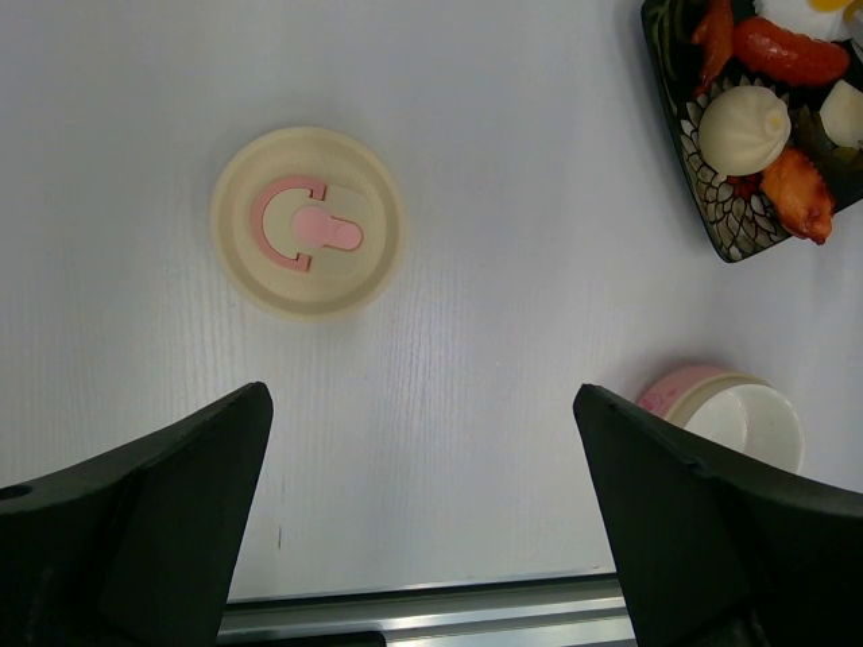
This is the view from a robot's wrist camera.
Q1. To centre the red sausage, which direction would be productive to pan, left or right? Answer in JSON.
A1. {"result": "right"}

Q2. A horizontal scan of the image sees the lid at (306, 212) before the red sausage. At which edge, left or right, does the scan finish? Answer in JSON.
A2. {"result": "right"}

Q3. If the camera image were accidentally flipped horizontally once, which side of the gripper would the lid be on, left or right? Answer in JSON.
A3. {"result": "right"}

